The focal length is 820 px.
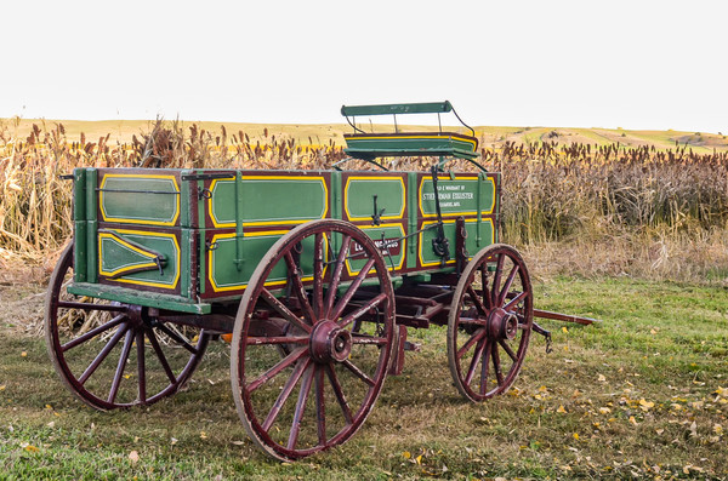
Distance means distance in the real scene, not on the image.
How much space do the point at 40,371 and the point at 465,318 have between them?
3400 mm

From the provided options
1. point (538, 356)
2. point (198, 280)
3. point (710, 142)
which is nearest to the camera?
point (198, 280)

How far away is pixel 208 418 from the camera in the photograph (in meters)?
5.37

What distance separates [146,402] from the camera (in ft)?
18.7

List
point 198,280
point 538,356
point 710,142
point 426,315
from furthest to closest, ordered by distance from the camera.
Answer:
1. point 710,142
2. point 538,356
3. point 426,315
4. point 198,280

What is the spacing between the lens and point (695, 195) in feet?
45.0

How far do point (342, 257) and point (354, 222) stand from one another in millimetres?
484

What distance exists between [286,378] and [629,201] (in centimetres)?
866

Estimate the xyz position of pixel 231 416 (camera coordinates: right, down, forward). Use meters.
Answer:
(-0.87, 1.15, 5.40)

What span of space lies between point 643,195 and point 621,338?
606 cm

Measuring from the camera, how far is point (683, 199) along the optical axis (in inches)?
537

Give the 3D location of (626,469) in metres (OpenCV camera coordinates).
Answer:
(1.48, 1.29, 4.64)

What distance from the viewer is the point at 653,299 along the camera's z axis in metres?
9.96

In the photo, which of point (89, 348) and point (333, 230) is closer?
point (333, 230)

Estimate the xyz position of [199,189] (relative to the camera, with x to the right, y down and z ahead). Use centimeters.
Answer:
(-85, -26, 429)

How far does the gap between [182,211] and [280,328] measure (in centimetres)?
91

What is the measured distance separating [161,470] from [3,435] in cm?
124

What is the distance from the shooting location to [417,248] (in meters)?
5.77

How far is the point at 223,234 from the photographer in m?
4.42

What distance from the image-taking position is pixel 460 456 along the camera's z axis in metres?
4.68

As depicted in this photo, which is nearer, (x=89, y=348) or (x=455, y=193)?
(x=455, y=193)

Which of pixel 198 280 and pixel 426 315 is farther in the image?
pixel 426 315

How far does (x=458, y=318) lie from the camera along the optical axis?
5.48 metres
